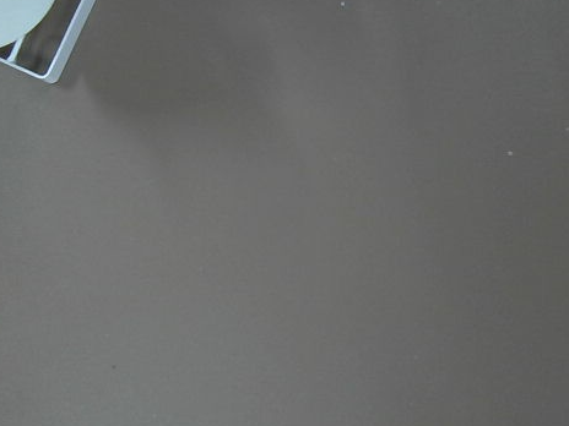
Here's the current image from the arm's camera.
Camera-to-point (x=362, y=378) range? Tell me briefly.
13.5 inches, roughly.
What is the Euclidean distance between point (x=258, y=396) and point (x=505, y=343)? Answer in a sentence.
I get 5.9 inches.
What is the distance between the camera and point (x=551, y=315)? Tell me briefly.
Depth: 13.5 inches.
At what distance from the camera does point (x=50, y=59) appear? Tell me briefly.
Depth: 13.3 inches.
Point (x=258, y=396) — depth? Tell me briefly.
Roughly 13.5 inches.
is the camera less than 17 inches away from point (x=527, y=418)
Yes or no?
Yes
